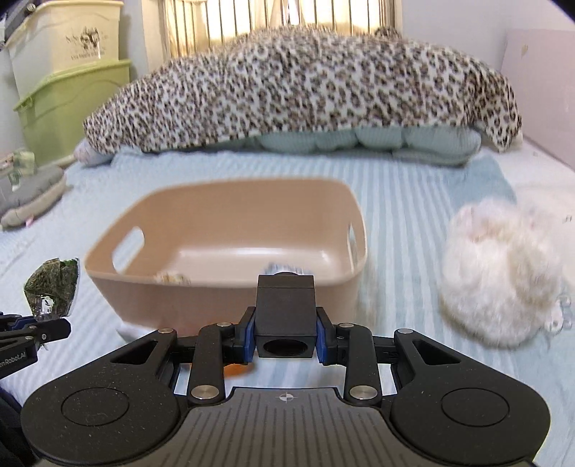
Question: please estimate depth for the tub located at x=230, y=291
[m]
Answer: 0.193 m.

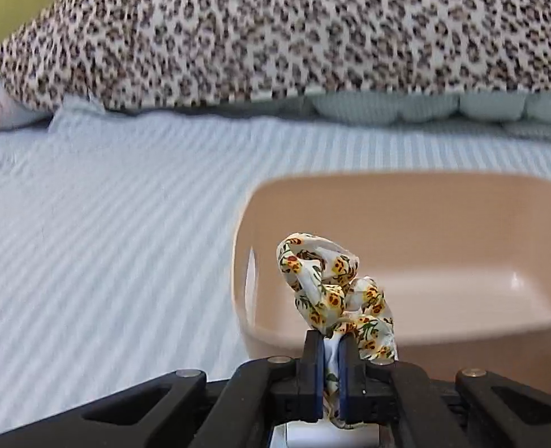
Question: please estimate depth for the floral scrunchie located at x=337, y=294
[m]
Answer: 0.132 m.

